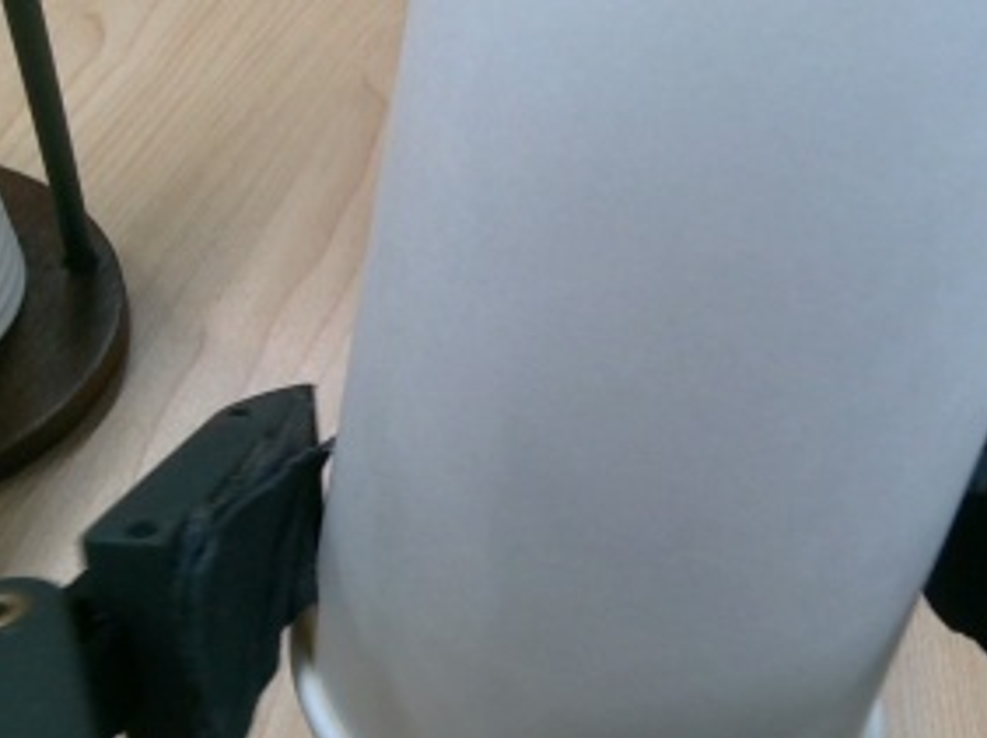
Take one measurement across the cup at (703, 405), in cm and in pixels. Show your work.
Actual size ≈ 6.0 cm
Endpoints: (354, 347), (979, 452)
Size in the image = √((979 − 354)² + (452 − 347)²) = 634 px
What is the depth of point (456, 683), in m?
0.08
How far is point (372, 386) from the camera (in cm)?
7.5
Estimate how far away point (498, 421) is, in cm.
6.5
